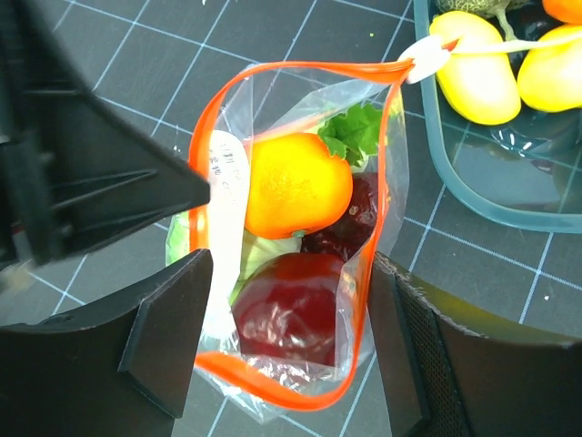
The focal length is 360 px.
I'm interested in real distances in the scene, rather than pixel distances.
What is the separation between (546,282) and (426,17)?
0.261m

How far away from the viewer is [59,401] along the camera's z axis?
5.8 centimetres

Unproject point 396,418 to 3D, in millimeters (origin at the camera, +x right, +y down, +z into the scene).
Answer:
(31, 60, 105)

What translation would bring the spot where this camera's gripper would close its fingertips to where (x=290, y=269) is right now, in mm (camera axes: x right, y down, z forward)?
(2, 11, 56)

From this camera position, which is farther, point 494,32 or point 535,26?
point 535,26

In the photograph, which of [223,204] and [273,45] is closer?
[223,204]

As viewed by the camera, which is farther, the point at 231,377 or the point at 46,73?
the point at 231,377

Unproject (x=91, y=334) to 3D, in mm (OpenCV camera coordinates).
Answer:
(-36, 21, 63)

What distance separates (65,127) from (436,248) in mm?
312

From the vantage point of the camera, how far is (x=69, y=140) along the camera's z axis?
0.129 metres

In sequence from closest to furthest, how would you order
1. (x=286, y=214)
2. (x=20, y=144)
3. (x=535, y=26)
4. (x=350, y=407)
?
(x=20, y=144) → (x=286, y=214) → (x=350, y=407) → (x=535, y=26)

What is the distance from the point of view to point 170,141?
0.404 m

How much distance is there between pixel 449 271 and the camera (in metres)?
0.332

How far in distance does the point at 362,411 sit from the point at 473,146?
0.276 meters

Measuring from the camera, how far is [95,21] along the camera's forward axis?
0.458 m

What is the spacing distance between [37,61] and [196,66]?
1.117 ft

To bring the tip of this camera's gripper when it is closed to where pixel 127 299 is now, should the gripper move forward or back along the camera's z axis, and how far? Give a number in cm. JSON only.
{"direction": "back", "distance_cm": 6.0}

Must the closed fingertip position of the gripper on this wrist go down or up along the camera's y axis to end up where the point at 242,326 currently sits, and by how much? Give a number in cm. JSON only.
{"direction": "down", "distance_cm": 4.0}

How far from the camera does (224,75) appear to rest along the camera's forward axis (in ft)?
1.358

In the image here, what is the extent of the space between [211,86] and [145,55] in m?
0.101

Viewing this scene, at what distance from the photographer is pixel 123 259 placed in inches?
14.93

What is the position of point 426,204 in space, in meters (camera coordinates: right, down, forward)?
(0.132, -0.013, 0.349)

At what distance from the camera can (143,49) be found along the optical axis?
43.8 cm

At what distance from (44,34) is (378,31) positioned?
0.375m

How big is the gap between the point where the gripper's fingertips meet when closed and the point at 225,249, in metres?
0.059

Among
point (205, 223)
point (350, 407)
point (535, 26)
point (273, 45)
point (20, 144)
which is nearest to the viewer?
point (20, 144)

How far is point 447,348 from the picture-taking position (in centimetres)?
7.1
